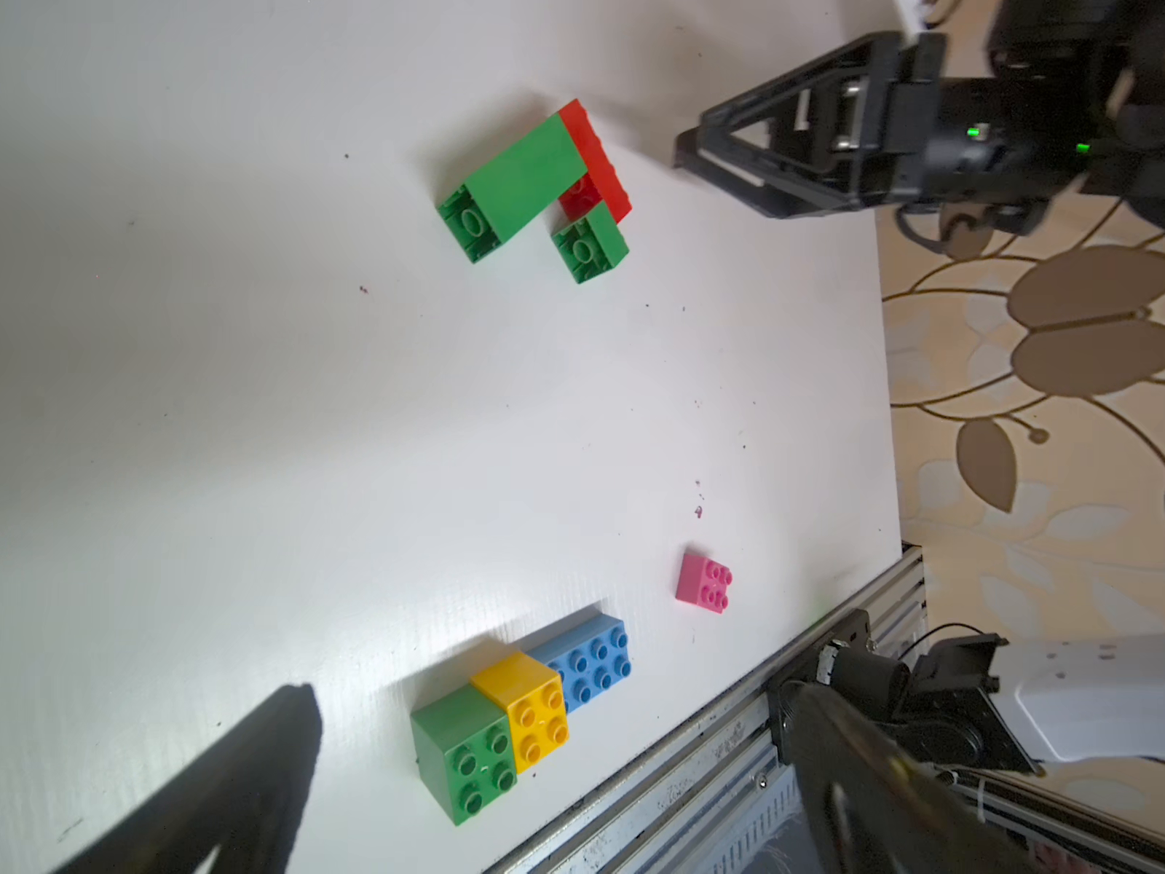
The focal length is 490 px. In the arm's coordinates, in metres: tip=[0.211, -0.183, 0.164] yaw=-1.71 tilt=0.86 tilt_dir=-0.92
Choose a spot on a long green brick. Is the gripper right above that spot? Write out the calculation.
Long green brick: pixel (515, 186)
Spot straight below the gripper: (336, 590)
Error right in the picture ≈ 0.064 m
Error up in the picture ≈ 0.177 m
Picture right, in the arm's axes = (cos(yaw), sin(yaw)) = (cos(-1.71), sin(-1.71)) = (-0.139, -0.990)
Picture up, in the arm's axes = (-sin(yaw), cos(yaw)) = (0.990, -0.139)
Move = error right × picture right + error up × picture up = 0.064 × (-0.139, -0.990) + 0.177 × (0.990, -0.139) = (0.166, -0.088) m
New position = tip + move = (0.211, -0.183) + (0.166, -0.088) = (0.377, -0.271) m
Distance to move = √(0.166² + (-0.088)²) = 0.188 m
Lined up (within 0.02 m)? 0.188 ≥ 0.02, so no
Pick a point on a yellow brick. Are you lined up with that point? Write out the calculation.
Yellow brick: pixel (520, 684)
Spot straight below the gripper: (336, 590)
Error right in the picture ≈ 0.077 m
Error up in the picture ≈ -0.047 m
Picture right, in the arm's axes = (cos(yaw), sin(yaw)) = (cos(-1.71), sin(-1.71)) = (-0.139, -0.990)
Picture up, in the arm's axes = (-sin(yaw), cos(yaw)) = (0.990, -0.139)
Move = error right × picture right + error up × picture up = 0.077 × (-0.139, -0.990) + (-0.047) × (0.990, -0.139) = (-0.057, -0.070) m
New position = tip + move = (0.211, -0.183) + (-0.057, -0.070) = (0.154, -0.253) m
Distance to move = √((-0.057)² + (-0.070)²) = 0.090 m
Lined up (within 0.02 m)? 0.090 ≥ 0.02, so no
